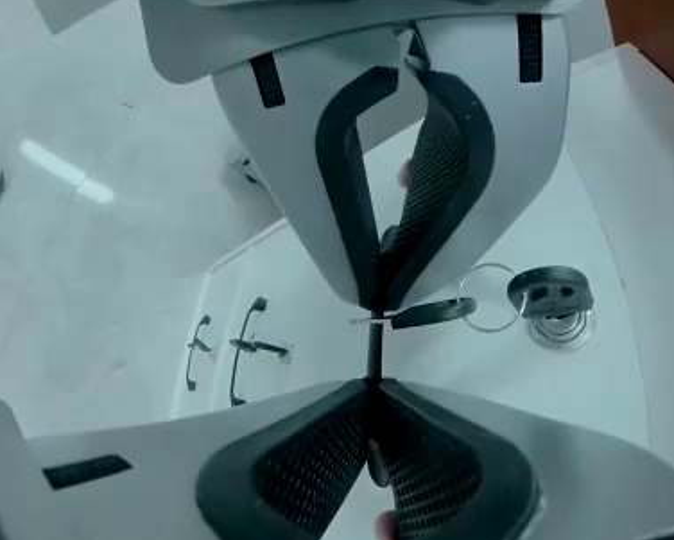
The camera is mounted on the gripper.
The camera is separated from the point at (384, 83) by 8 cm.
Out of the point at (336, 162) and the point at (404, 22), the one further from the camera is the point at (336, 162).
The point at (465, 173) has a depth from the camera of 9 cm.
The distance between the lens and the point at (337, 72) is 8 cm.
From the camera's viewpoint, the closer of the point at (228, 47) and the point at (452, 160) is the point at (228, 47).
